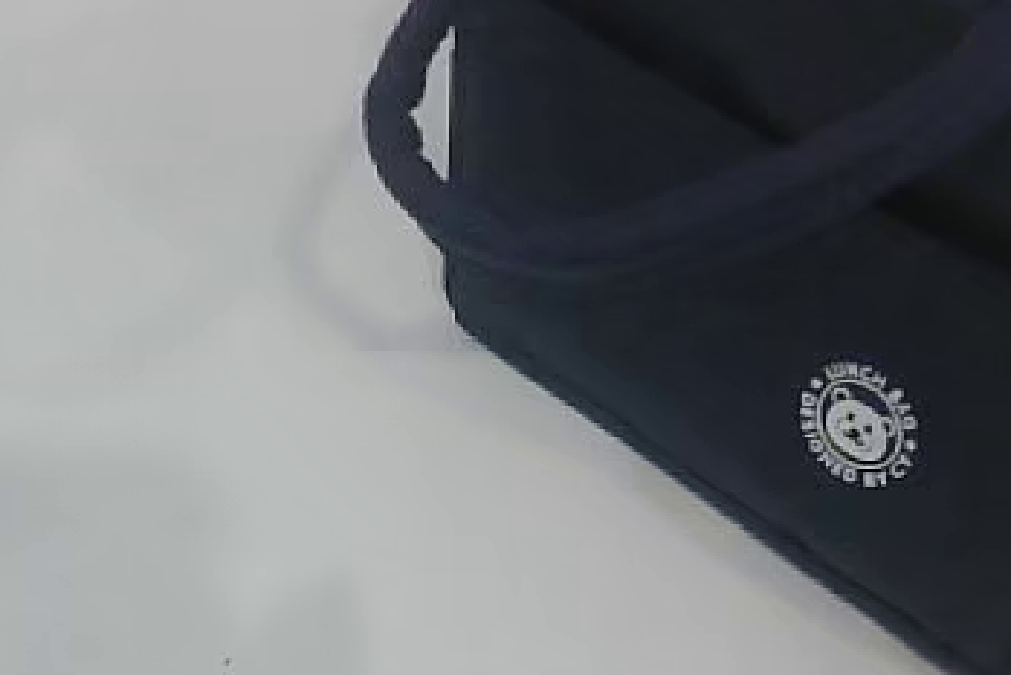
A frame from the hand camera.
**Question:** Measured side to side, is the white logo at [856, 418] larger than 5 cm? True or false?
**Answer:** False

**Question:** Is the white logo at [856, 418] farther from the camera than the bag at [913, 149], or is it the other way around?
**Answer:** white logo

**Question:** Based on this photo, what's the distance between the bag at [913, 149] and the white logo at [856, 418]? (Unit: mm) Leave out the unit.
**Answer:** 100

